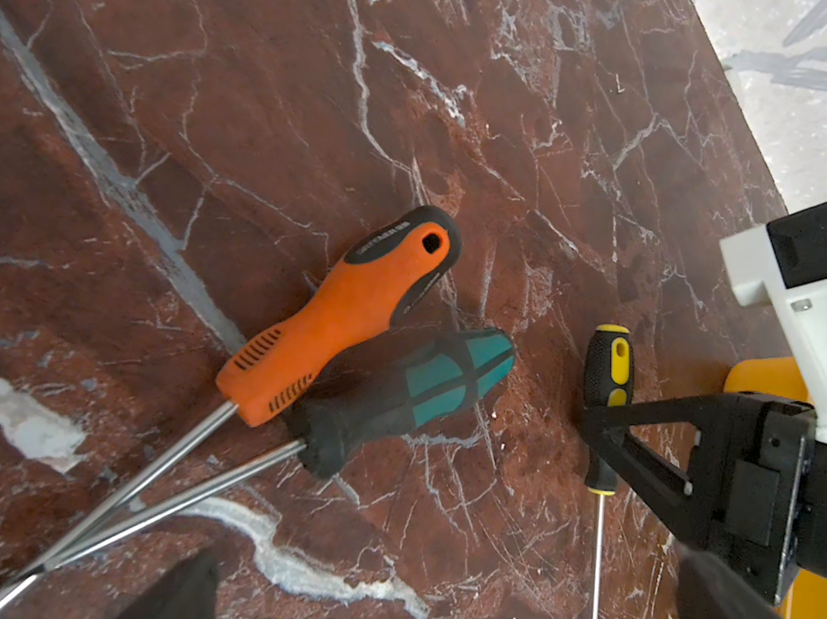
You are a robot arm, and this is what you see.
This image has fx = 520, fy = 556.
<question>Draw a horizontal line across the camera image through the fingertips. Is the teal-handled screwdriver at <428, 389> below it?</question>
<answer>no</answer>
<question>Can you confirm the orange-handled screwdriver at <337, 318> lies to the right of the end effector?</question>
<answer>no</answer>
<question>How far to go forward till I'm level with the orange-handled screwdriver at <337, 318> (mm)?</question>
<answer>87 mm</answer>
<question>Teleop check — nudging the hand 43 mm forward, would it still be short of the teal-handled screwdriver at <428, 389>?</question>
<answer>yes</answer>
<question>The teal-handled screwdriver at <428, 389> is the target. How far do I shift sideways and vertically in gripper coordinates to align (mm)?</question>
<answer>left by 5 mm; down by 27 mm</answer>
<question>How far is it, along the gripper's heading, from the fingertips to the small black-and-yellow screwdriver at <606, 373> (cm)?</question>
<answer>16.3 cm</answer>
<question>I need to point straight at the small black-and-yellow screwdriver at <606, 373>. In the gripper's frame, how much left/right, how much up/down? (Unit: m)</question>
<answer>right by 0.086 m; down by 0.073 m</answer>
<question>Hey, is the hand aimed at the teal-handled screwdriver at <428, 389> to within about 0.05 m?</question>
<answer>yes</answer>
